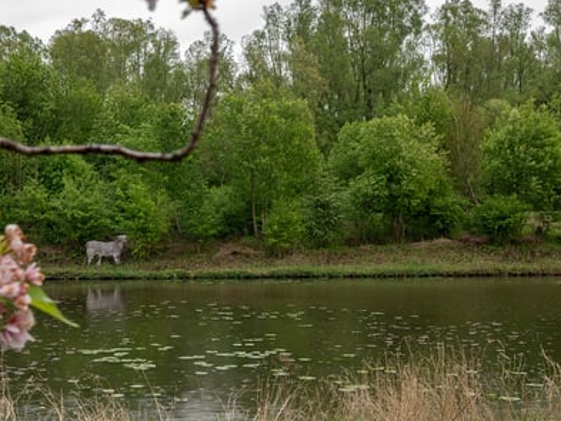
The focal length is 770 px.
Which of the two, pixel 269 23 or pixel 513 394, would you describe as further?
pixel 269 23

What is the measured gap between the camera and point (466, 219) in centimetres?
3476

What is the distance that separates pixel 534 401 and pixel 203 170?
29.8 meters

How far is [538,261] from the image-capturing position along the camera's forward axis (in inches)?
1217

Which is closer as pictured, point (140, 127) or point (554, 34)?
point (140, 127)

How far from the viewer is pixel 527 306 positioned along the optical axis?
19689 millimetres

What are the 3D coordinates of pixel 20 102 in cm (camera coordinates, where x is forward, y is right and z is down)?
(3596, -1251, -524)

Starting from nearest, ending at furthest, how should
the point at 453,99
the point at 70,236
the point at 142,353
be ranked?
the point at 142,353
the point at 70,236
the point at 453,99

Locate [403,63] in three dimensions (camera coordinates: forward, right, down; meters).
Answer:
(41.61, 6.42, -7.78)

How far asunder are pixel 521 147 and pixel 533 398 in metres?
24.9

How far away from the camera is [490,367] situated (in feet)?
39.0

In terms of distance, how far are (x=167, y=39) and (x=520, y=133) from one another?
2144 cm

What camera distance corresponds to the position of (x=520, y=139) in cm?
3350

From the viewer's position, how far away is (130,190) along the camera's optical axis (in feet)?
108

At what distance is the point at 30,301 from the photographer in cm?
95

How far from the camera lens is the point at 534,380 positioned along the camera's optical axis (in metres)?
11.0

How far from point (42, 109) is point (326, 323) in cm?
2411

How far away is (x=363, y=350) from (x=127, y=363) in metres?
3.96

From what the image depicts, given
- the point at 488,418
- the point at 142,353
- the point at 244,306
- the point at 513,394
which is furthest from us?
the point at 244,306

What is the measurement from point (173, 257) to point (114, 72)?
1592 centimetres

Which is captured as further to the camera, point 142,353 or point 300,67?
point 300,67

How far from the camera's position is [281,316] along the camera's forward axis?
1803 centimetres

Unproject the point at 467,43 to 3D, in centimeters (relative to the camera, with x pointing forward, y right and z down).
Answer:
(4298, 1003, -905)
